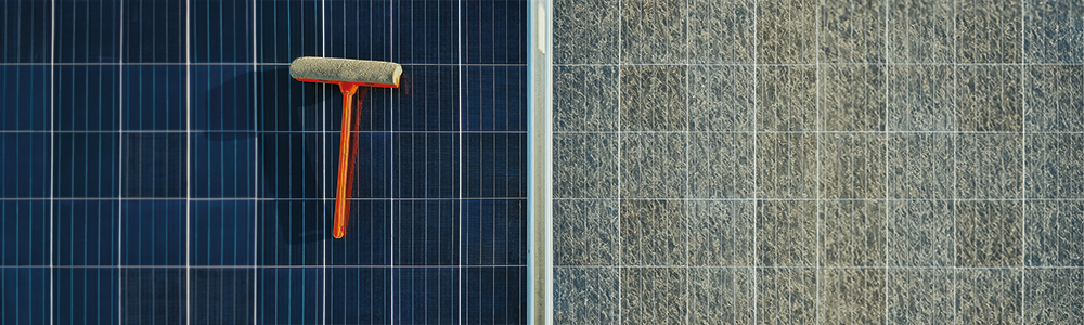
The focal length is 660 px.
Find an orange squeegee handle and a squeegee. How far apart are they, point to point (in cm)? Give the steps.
Orange squeegee handle: at (344, 164), depth ≈ 154.0 cm
Squeegee: at (348, 89), depth ≈ 153.1 cm
Difference in the image plane ≈ 17.4 cm
Depth difference = 154.0 − 153.1 = 0.9 cm
Distance = √(difference in the image plane² + depth difference²) = √(17.4² + 0.9²) = 17.4 cm
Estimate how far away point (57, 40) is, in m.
1.58
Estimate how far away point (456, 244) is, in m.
1.59
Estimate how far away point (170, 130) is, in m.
1.58
